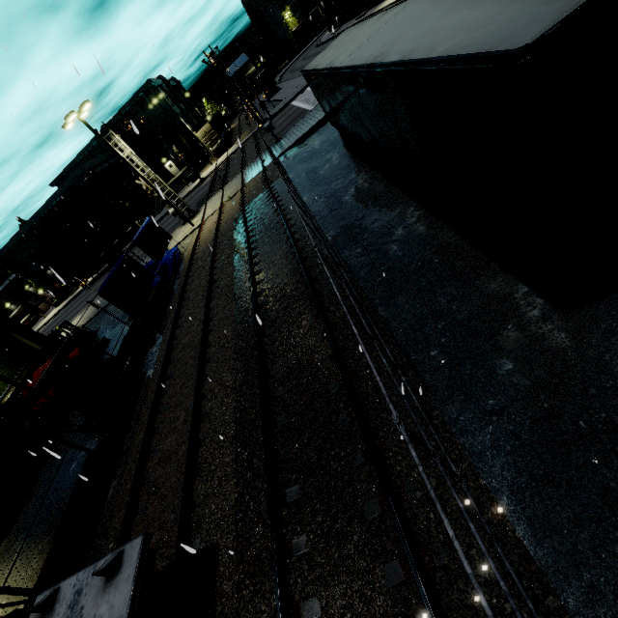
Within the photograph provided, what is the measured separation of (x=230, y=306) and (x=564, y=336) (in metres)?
10.1

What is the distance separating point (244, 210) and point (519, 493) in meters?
18.3

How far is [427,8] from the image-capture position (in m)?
6.53

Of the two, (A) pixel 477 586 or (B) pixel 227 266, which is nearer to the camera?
(A) pixel 477 586

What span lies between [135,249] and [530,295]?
147ft

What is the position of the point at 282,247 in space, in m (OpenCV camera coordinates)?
(-1.06, -2.45, 12.34)

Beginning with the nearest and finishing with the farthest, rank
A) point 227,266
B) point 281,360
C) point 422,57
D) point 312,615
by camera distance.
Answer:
point 312,615 → point 422,57 → point 281,360 → point 227,266

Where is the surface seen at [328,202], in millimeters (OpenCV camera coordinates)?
(820, -4419, 12797)

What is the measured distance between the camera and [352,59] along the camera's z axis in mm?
8125

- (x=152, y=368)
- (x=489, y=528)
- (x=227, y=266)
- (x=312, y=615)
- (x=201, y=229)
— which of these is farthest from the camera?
(x=201, y=229)

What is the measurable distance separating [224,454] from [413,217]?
26.9 feet

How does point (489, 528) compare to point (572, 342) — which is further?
point (572, 342)

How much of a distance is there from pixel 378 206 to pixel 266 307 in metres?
5.28

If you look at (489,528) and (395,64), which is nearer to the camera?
(489,528)

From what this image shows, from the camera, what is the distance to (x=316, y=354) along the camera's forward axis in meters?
7.38

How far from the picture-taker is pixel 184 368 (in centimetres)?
1097

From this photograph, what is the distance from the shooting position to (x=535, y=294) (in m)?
5.60

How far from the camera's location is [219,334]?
36.2 ft

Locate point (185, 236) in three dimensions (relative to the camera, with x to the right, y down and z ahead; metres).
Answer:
(-10.08, -5.97, 25.30)

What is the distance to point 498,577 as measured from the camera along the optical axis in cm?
275

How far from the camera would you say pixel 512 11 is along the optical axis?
3.62m

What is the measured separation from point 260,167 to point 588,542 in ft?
85.3

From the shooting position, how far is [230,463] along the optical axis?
276 inches
